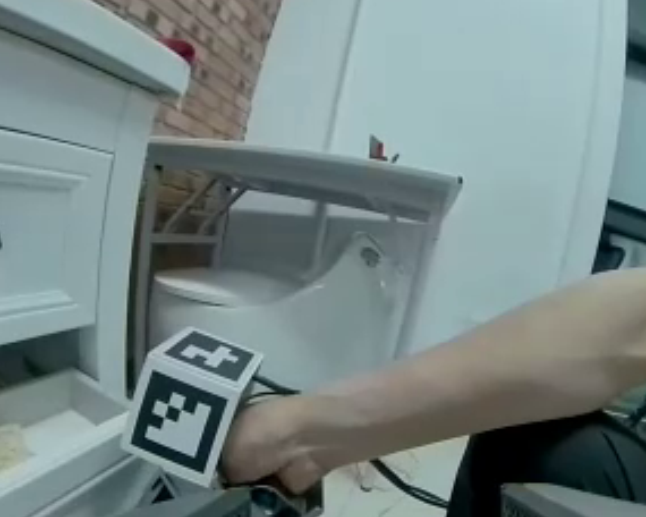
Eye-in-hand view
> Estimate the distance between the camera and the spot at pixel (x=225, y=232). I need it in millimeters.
1352 mm
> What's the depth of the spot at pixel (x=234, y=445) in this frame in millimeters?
206 mm
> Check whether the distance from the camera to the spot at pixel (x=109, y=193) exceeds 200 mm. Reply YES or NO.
YES
